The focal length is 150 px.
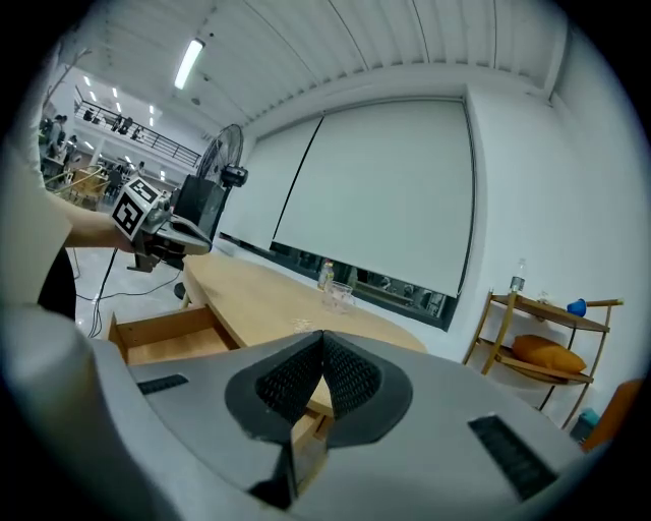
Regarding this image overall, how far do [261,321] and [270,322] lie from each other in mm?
17

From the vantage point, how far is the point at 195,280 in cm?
34.3

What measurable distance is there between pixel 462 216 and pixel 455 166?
0.424 m

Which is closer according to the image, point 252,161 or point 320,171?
point 320,171

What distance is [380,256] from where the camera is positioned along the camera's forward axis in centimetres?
106.5

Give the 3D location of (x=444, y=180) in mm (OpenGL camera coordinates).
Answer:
(880, 569, -895)

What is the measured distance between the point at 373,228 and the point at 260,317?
40.77 inches

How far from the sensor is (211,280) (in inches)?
14.81

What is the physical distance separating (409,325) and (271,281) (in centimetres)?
84.0

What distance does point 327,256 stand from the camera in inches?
50.65

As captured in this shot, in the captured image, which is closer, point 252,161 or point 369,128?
point 369,128

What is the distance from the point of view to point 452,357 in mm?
564

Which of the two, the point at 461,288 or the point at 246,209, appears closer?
the point at 461,288

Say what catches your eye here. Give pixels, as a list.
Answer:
- drawer [168, 335]

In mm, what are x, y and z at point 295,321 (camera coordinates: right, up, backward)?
(-66, -142, -326)

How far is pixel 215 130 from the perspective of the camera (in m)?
2.641

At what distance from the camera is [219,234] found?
2.596 meters

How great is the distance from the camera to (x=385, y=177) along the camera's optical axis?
113.6 centimetres
